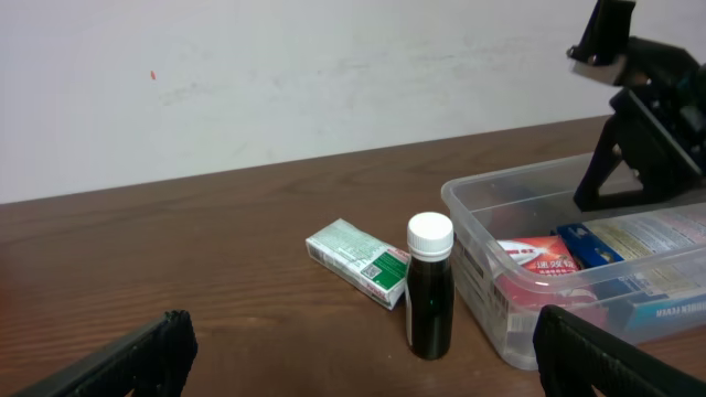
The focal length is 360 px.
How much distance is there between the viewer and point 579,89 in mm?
629

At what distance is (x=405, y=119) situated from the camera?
0.61 meters

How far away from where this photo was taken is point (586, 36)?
24.5 centimetres

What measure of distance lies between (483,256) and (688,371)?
0.16m

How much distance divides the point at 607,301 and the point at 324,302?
0.22 metres

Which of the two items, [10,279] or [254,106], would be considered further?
[254,106]

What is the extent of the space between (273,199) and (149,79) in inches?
10.14

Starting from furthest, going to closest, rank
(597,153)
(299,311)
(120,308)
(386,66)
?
(386,66)
(120,308)
(299,311)
(597,153)

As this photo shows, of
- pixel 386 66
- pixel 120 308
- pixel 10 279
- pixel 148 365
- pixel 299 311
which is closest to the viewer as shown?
pixel 148 365

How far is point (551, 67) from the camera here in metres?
0.60

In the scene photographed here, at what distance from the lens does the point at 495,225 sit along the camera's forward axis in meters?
0.34

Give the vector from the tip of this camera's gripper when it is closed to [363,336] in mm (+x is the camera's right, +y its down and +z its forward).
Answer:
(7, 80, 201)

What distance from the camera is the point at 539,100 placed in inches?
24.74

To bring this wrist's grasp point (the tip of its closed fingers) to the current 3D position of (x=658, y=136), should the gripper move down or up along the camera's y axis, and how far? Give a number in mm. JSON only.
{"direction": "up", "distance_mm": 69}

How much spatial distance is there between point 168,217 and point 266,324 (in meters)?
0.27

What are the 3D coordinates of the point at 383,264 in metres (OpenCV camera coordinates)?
(0.024, 0.059, 0.327)

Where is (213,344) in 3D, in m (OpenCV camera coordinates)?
(-0.122, 0.124, 0.303)

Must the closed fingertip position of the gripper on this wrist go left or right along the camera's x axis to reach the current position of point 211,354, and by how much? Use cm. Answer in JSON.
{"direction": "left", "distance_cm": 11.9}

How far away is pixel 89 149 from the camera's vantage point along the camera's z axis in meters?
0.56

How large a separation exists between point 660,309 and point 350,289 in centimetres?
23.9

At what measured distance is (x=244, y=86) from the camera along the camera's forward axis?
54.9 cm

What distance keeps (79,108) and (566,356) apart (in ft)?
2.20

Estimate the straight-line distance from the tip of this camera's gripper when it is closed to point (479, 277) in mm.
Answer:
196

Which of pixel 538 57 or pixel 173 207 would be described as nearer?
pixel 173 207

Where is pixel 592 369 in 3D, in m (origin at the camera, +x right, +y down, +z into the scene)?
(0.048, 0.035, 0.072)

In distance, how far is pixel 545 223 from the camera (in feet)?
1.16

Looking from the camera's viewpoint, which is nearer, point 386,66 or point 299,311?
point 299,311
